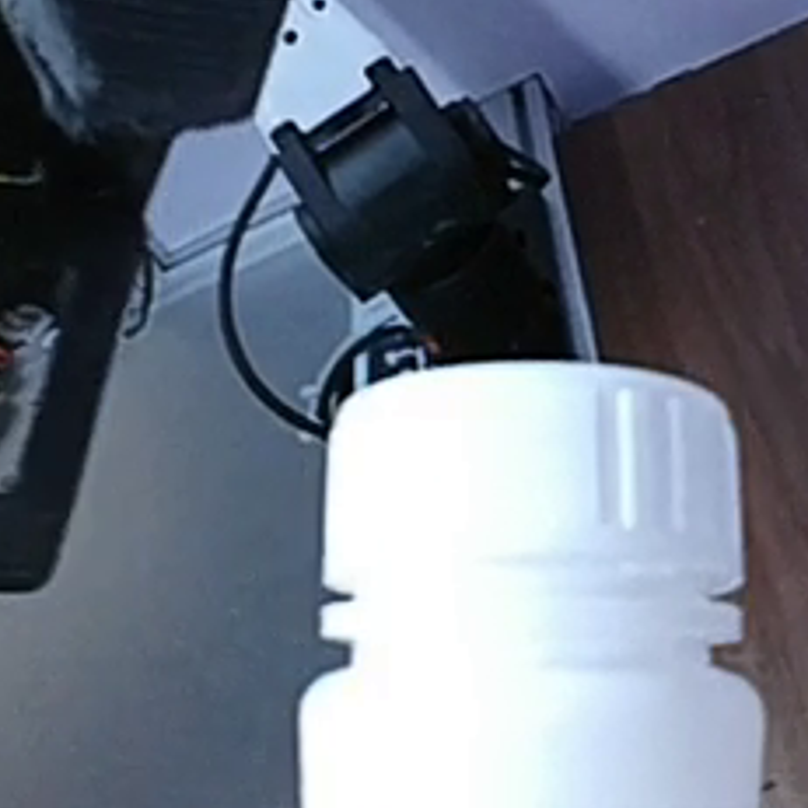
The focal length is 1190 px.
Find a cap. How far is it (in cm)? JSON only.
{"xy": [592, 470], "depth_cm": 7.0}
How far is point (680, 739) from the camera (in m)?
0.065
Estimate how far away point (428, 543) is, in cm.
6.9
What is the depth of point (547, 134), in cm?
68.4
